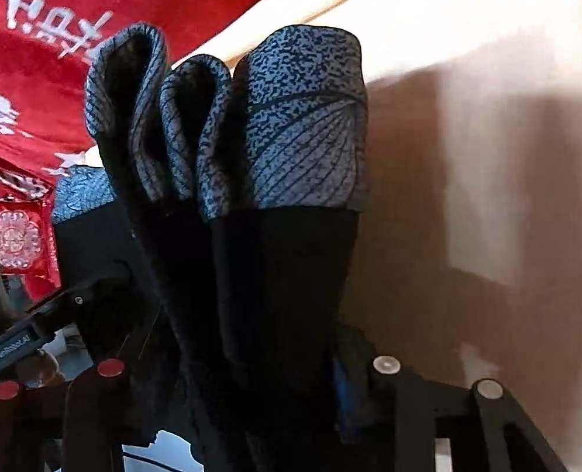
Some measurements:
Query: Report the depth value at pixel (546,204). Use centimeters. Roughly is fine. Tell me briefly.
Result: 12 centimetres, roughly.
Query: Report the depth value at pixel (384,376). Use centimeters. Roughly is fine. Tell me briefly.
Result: 8 centimetres, roughly.
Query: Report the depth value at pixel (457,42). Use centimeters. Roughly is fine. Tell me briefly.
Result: 14 centimetres, roughly.
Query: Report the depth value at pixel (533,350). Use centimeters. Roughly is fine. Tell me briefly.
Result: 13 centimetres, roughly.
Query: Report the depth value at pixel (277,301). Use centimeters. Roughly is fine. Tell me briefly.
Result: 9 centimetres, roughly.
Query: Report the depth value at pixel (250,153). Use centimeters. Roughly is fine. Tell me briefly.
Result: 9 centimetres, roughly.
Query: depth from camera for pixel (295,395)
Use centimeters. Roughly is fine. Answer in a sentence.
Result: Pixel (295,395) sits about 10 centimetres away.
